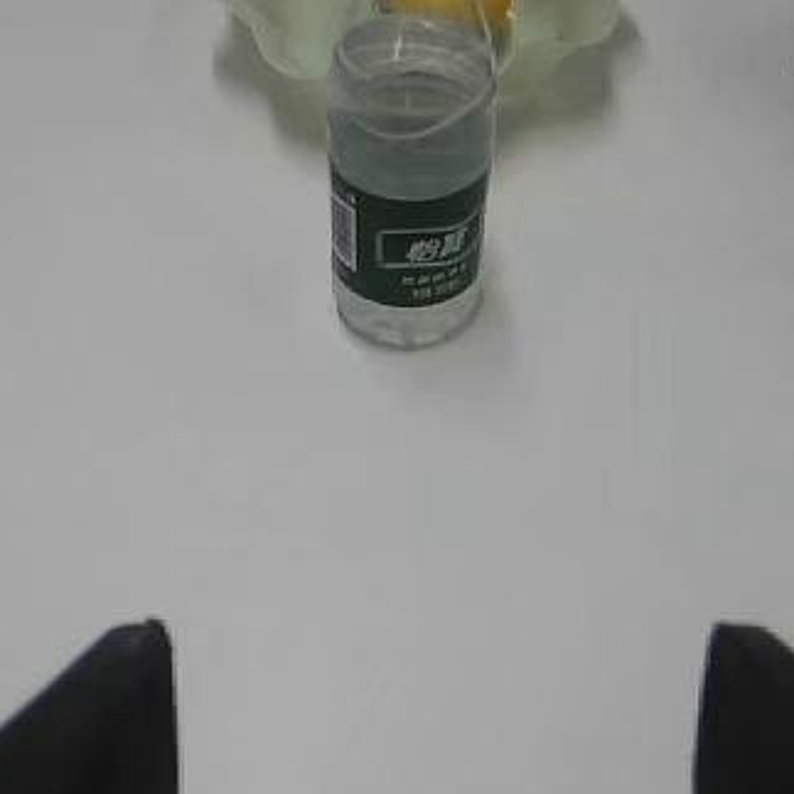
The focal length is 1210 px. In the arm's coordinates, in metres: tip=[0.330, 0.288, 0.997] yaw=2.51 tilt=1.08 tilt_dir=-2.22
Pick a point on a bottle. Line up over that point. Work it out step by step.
Bottle: pixel (414, 74)
Going straight down, the gripper lands: below the image
Offset right in the image ≈ 0.001 m
Offset up in the image ≈ 0.275 m
Image right, in the arm's axes = (cos(yaw), sin(yaw)) = (cos(2.51), sin(2.51)) = (-0.807, 0.590)
Image up, in the arm's axes = (-sin(yaw), cos(yaw)) = (-0.590, -0.807)
Move = offset right · image right + offset up · image up = 0.001 · (-0.807, 0.590) + 0.275 · (-0.590, -0.807) = (-0.163, -0.221) m
New position = tip + move = (0.330, 0.288) + (-0.163, -0.221) = (0.167, 0.067) m
Distance to move = √((-0.163)² + (-0.221)²) = 0.275 m
Lined up before moving (within 0.02 m)? 0.275 ≥ 0.02, so no
